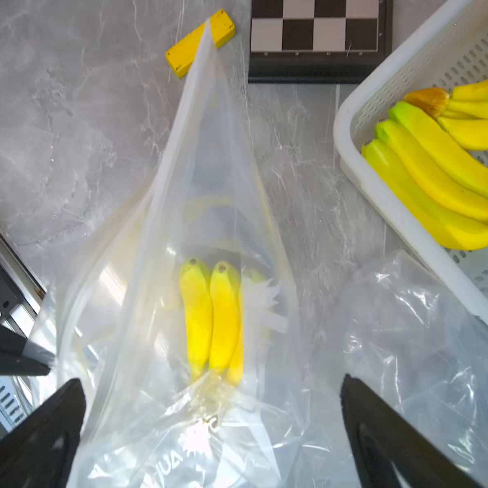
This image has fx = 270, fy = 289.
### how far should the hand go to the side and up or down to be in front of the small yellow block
4.6 centimetres to the left, 12.5 centimetres up.

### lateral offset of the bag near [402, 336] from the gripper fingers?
22.9 centimetres to the right.

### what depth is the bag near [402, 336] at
33.5 centimetres.

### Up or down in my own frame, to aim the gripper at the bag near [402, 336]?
Down.

